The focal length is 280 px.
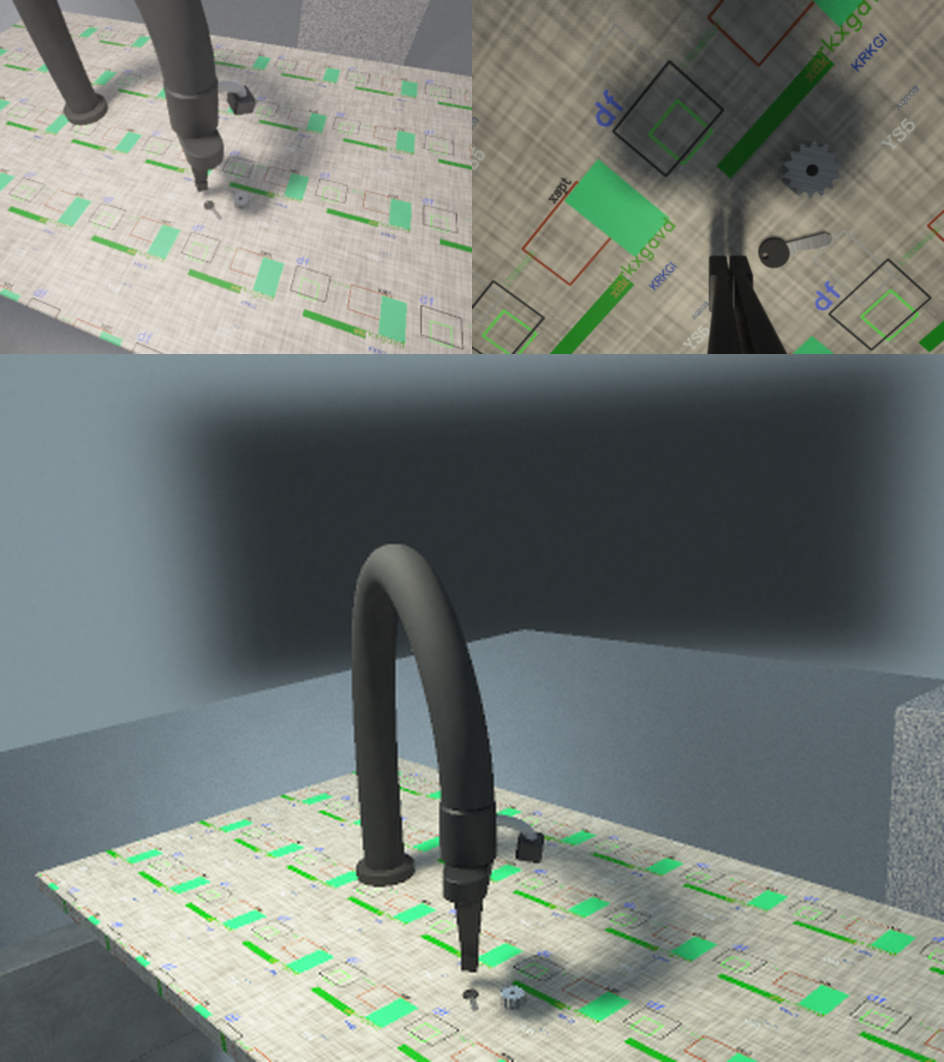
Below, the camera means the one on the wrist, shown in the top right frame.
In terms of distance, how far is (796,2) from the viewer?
0.143m

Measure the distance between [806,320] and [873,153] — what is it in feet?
0.363

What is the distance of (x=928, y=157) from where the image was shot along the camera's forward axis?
0.157 m

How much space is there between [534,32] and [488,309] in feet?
0.560

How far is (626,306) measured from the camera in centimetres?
17.6

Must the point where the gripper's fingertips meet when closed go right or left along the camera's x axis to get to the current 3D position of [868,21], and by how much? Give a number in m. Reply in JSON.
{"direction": "right", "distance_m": 0.073}

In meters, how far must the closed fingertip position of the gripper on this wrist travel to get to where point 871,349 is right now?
0.116

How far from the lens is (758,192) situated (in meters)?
0.161

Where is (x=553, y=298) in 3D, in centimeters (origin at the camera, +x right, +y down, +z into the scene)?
(-9.8, 7.7, 17.5)

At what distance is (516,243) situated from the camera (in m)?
0.169

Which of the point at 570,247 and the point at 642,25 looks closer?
the point at 642,25

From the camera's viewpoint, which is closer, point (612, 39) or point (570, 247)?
point (612, 39)

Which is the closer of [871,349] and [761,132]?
[761,132]

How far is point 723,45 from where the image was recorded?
0.484ft

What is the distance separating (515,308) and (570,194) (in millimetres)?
86

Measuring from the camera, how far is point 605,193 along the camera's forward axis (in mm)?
163

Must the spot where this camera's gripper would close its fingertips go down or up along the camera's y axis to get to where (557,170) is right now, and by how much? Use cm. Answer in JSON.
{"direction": "up", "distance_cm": 5.5}

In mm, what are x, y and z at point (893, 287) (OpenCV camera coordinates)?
(114, 68, 171)

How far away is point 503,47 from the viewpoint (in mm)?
149

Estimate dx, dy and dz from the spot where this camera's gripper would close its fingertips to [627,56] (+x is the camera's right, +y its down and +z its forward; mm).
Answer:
(-54, -116, 0)

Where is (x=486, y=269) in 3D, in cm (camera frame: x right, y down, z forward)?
(-13.8, 5.8, 17.2)

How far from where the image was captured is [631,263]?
0.170m

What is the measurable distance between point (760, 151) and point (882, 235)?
8.9cm

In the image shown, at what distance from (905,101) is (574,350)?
25.1 cm

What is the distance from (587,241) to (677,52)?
121mm
